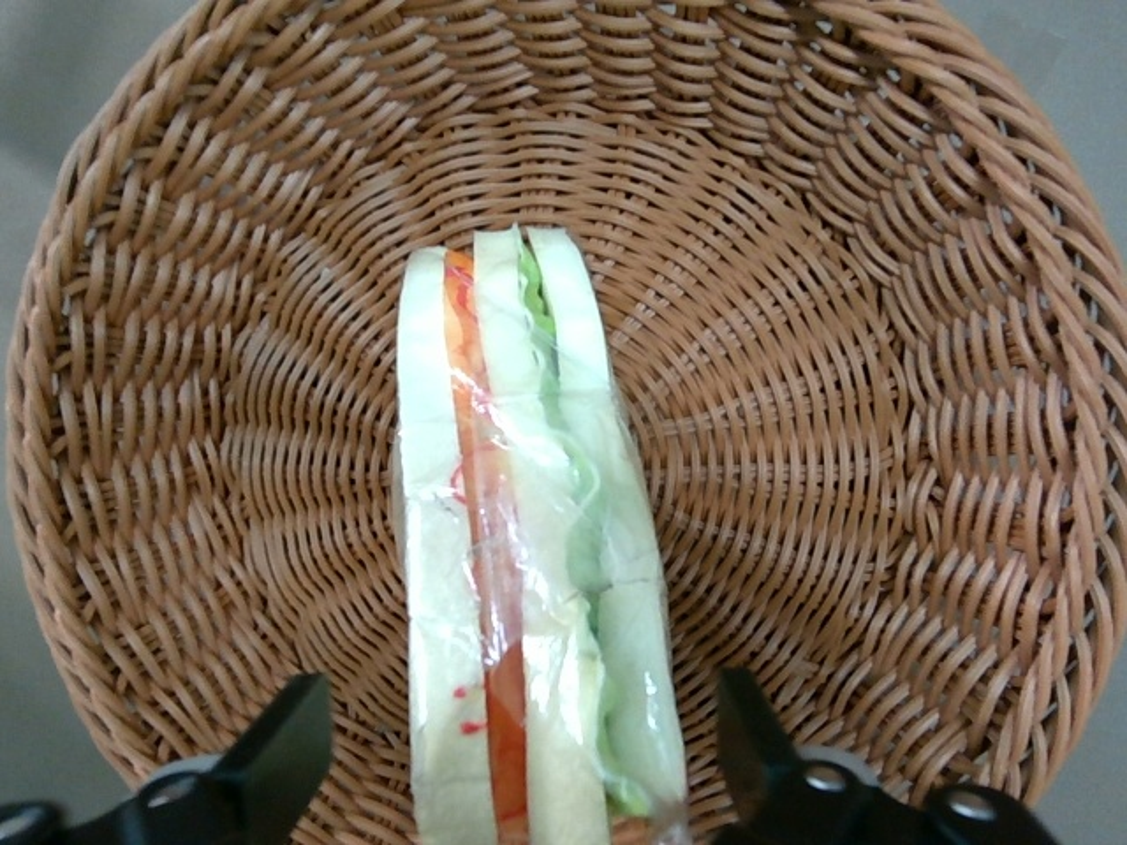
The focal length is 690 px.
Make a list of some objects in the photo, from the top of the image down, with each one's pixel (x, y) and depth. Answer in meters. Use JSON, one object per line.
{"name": "brown wicker basket", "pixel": [860, 296], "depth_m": 0.202}
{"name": "wrapped sandwich", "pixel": [543, 710], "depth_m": 0.115}

